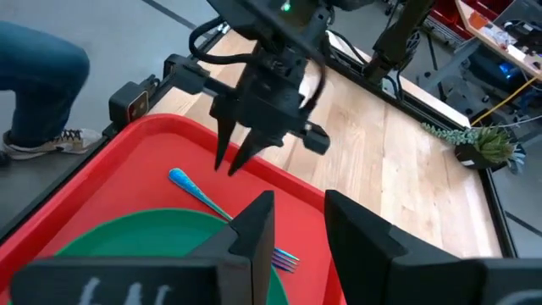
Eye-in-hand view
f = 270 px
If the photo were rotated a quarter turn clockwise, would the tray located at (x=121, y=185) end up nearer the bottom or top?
Top.
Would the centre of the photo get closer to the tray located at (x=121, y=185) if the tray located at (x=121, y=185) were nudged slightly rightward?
Yes.
